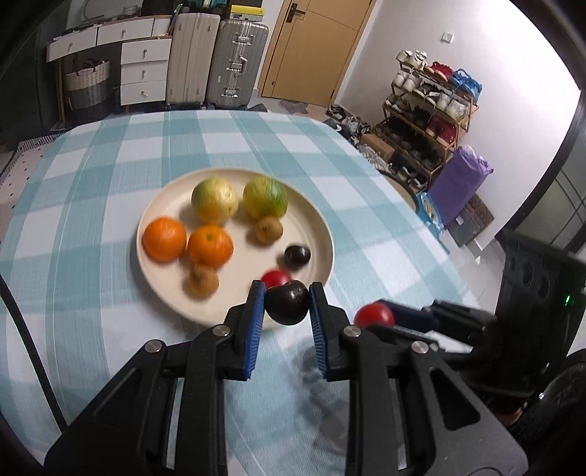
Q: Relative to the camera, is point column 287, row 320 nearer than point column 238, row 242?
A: yep
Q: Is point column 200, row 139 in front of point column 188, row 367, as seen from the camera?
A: nope
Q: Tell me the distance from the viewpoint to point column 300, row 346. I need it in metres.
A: 0.179 m
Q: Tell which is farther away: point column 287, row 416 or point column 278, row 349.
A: point column 278, row 349
